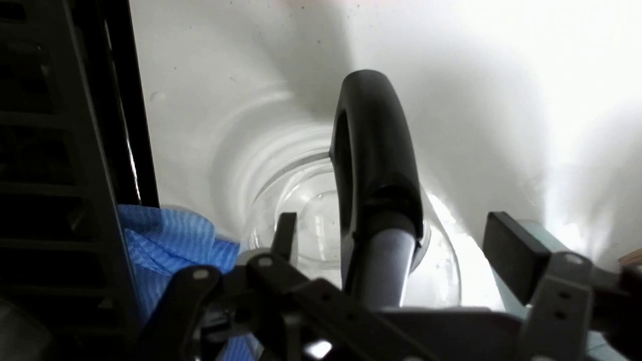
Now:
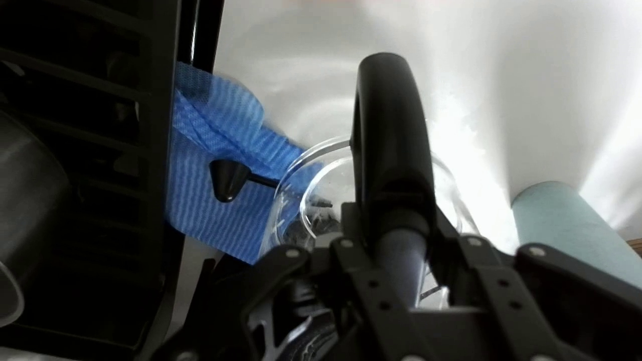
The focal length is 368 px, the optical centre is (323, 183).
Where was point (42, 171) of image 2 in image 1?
[21, 336]
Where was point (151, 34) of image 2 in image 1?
[88, 195]
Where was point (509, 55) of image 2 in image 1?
[416, 124]
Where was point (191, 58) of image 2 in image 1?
[138, 199]
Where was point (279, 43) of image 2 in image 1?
[209, 168]
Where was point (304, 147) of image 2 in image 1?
hidden
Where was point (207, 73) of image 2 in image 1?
[155, 208]
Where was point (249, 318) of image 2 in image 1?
on the gripper
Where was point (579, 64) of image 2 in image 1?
[483, 115]
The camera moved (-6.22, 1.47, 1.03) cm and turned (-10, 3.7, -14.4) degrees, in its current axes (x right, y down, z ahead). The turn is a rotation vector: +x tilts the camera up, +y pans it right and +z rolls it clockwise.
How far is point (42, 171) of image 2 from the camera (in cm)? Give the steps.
Same point in image 1: (21, 336)
Lens distortion: small
Without the rotation = (21, 336) rotated by (10, -3.7, 14.4) degrees = (-30, 190)
Disparity in x = -30 - 42 = -72 px
Pixels from centre = -30 - 323 = -353 px
Depth = (focal length × move right - pixels from centre × move ahead) / disparity = (368 × (-6.22) - (-353) × 1.03) / (-72) = (-2288.96 - (-363.59)) / (-72) = -1925.37 / (-72) = 26.7 cm
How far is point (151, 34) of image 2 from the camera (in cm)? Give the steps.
Same point in image 1: (88, 195)
Lens distortion: small
Without the rotation = (88, 195) rotated by (10, -3.7, 14.4) degrees = (60, 64)
Disparity in x = 60 - 151 = -91 px
Pixels from centre = 60 - 323 = -263 px
Depth = (focal length × move right - pixels from centre × move ahead) / disparity = (368 × (-6.22) - (-263) × 1.03) / (-91) = (-2288.96 - (-270.89)) / (-91) = -2018.07 / (-91) = 22.2 cm
